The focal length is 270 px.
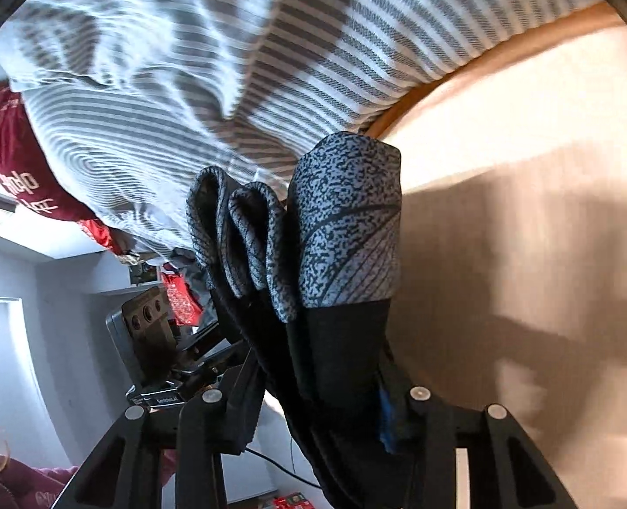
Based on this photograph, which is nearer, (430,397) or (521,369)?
(430,397)

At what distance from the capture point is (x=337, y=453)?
84 mm

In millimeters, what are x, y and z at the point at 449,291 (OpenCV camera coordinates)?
(97, 25, 173)

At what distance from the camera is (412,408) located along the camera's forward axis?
0.066 metres

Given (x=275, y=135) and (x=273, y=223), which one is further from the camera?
(x=275, y=135)

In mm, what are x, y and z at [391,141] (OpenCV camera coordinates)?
(70, -103, 219)

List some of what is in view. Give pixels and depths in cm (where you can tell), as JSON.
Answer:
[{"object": "striped cloth", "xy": [233, 89], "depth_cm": 18.1}, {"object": "counter", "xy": [539, 154]}]

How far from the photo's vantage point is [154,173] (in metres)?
0.361

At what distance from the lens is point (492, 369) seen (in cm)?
13.6

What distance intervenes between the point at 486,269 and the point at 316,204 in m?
0.133

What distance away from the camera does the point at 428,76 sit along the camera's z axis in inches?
5.95

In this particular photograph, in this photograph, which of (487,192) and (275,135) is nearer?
(487,192)

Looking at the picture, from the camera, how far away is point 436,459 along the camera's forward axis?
0.150 ft

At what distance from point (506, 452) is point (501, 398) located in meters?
0.117

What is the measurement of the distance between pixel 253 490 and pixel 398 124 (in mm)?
4640

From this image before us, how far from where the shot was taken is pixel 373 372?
0.080 m

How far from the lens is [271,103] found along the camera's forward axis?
0.669 ft

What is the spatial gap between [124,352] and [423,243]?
0.266 m
